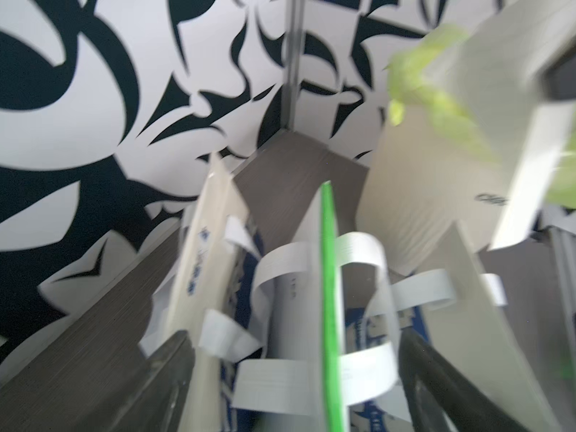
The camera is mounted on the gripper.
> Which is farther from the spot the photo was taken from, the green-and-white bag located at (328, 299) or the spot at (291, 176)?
the spot at (291, 176)
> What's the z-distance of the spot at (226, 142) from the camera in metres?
about 0.557 metres
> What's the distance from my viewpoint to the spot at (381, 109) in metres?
about 0.602 metres
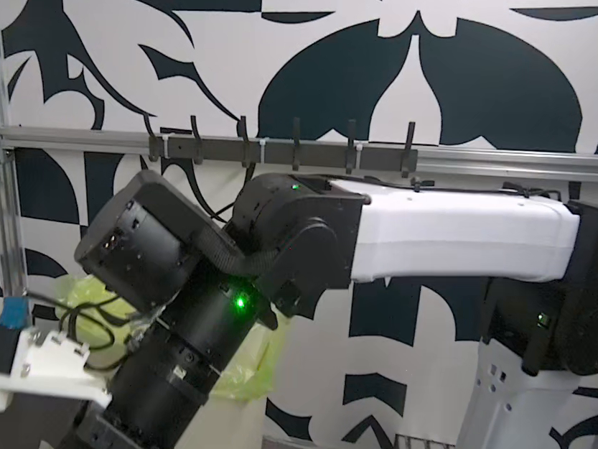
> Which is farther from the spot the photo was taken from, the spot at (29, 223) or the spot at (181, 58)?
the spot at (29, 223)
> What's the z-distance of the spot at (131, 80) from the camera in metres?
about 0.742 metres
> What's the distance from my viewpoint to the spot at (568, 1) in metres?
about 0.655 metres
